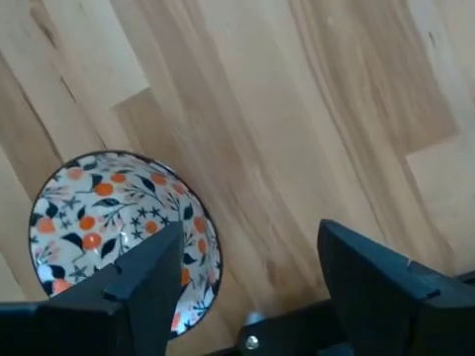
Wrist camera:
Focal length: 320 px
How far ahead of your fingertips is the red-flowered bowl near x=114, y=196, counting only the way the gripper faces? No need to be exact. 0.09 m
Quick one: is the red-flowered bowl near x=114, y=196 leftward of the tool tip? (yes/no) Yes
